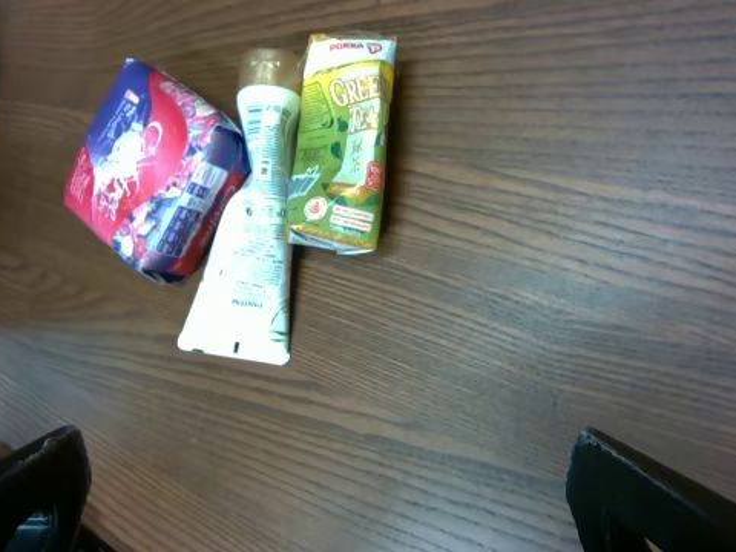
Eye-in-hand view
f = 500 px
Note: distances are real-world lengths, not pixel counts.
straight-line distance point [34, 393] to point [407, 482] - 38.6 centimeters
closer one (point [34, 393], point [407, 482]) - point [407, 482]
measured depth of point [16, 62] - 51.4 centimeters
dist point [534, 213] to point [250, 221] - 17.6 centimeters
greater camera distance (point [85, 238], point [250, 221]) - point [85, 238]
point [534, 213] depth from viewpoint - 29.6 centimeters
